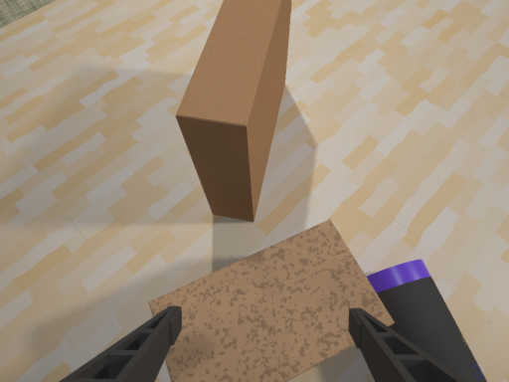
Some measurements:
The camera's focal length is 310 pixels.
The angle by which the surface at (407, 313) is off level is 27°.
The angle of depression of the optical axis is 63°.
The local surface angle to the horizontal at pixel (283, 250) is 0°.
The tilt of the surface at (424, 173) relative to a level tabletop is 0°.
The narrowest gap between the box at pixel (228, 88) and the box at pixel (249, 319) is 0.057 meters.
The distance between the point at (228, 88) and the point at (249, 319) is 0.153 meters.
